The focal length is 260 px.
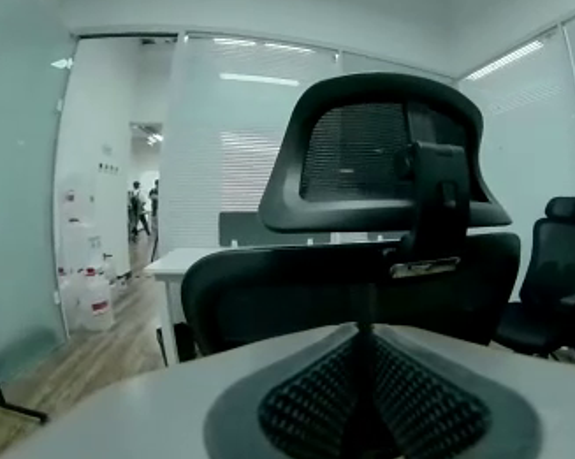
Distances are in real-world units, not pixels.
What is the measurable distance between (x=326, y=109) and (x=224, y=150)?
1.822 metres

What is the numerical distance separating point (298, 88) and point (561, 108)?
2044mm

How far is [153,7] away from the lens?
5.831 ft

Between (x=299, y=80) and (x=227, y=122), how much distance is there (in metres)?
0.669

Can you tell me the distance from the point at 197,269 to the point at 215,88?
79.59 inches

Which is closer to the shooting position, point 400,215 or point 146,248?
point 400,215

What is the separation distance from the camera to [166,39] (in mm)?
1903

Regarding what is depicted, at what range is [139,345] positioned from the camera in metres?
2.152

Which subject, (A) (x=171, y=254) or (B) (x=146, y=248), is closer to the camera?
(A) (x=171, y=254)

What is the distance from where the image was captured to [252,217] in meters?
2.017

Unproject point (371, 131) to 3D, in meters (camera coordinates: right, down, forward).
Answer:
(0.092, -0.112, 0.275)

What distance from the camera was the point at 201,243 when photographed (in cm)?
201.4

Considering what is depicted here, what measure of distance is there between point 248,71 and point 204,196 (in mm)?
1023

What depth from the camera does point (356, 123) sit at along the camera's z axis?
278mm

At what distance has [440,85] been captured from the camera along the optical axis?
0.257 m

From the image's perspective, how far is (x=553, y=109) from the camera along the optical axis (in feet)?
3.753

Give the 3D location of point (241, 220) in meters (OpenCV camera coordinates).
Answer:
(-0.336, -0.062, 2.011)

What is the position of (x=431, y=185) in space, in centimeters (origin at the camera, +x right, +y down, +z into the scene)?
(13.4, -4.0, 22.1)

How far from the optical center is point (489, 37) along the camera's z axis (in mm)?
1557

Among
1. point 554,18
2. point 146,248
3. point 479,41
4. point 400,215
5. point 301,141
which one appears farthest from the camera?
point 146,248

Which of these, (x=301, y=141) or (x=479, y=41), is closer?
(x=301, y=141)

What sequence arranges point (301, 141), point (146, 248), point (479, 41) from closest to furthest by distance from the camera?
point (301, 141), point (479, 41), point (146, 248)

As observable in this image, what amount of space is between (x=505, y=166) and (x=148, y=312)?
378.5 cm
